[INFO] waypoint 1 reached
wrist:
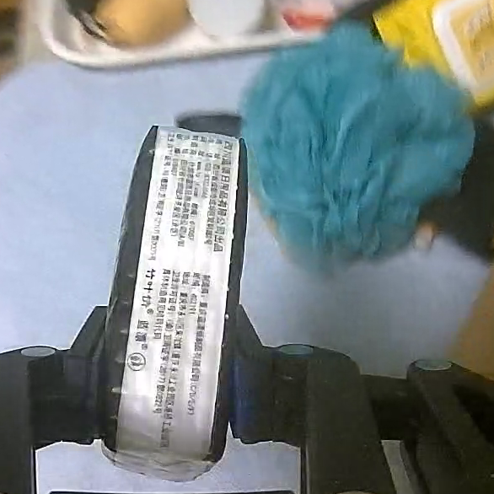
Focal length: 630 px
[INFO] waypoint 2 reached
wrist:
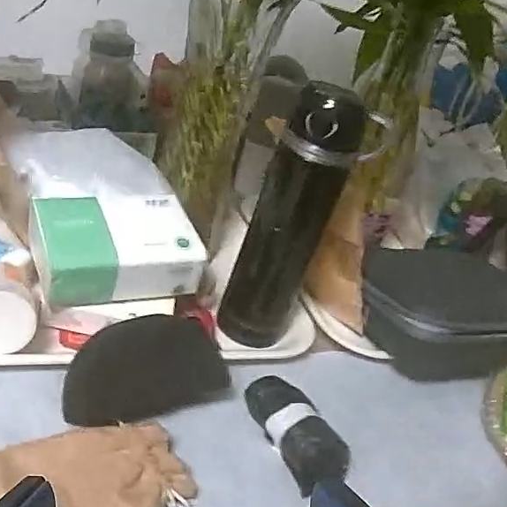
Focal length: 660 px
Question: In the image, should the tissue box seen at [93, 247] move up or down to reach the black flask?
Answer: up

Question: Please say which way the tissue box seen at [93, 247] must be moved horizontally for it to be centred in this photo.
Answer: right

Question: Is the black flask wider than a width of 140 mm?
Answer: No

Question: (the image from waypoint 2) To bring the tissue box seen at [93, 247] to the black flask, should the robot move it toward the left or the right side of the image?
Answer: right

